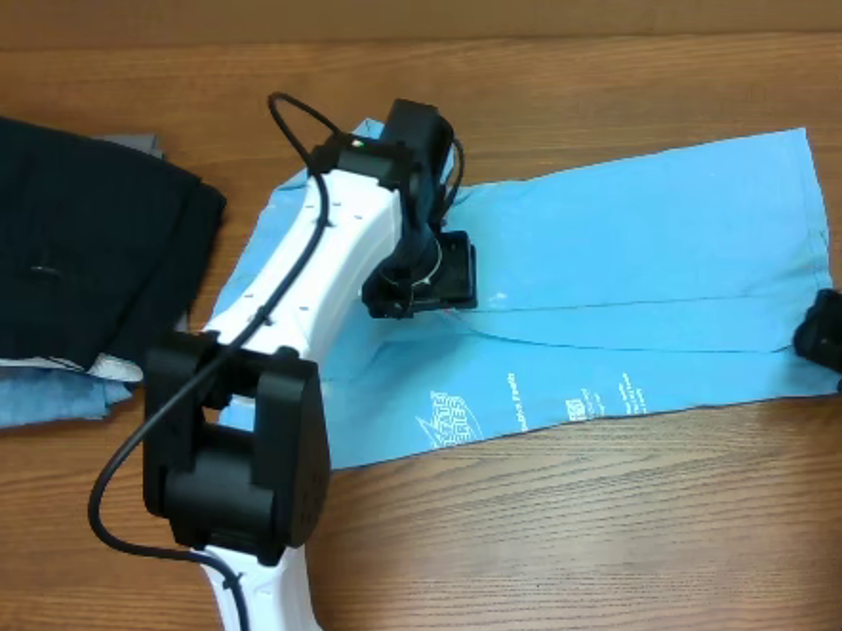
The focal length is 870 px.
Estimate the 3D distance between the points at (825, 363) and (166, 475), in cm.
57.7
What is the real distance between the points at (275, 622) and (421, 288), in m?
0.315
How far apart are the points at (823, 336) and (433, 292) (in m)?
0.364
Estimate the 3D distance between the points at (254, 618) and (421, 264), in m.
0.315
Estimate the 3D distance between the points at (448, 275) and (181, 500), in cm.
35.1
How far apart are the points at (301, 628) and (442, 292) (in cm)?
30.7
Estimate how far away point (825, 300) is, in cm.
81.1
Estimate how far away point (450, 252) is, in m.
0.803
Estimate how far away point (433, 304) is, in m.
0.800
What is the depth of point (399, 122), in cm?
71.1
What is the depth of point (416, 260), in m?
0.739
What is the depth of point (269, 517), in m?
0.498
